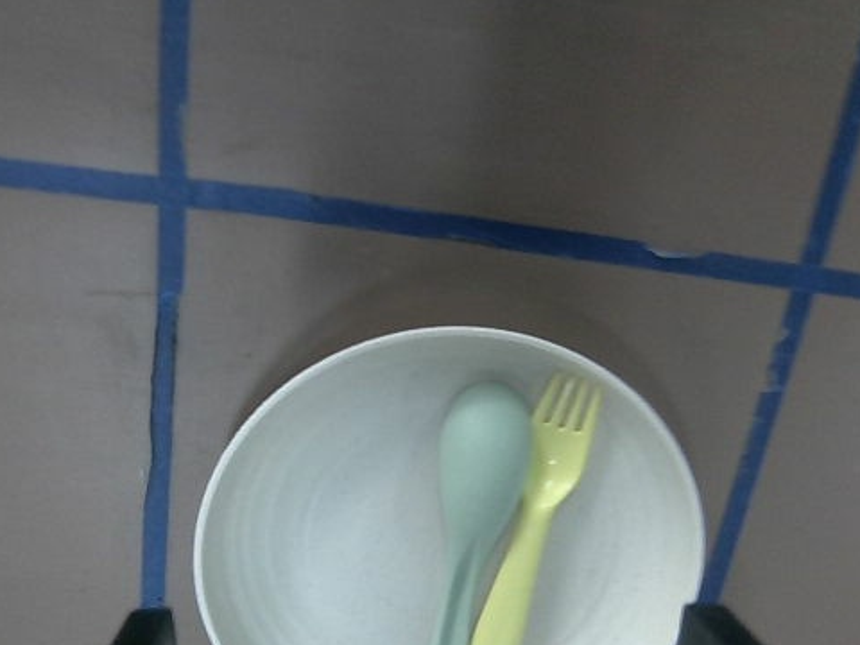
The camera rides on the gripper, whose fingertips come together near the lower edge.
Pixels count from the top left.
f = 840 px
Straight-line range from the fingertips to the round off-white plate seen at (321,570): 19.5 cm.
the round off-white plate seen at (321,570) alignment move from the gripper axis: Left 3.4 cm, then down 6.3 cm.
